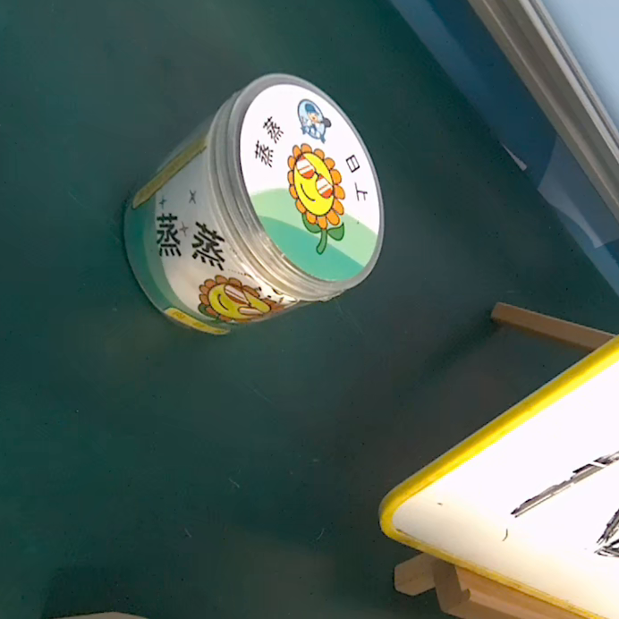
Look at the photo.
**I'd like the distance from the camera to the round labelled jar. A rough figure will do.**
approx. 21 cm

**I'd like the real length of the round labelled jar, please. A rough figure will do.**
approx. 11 cm

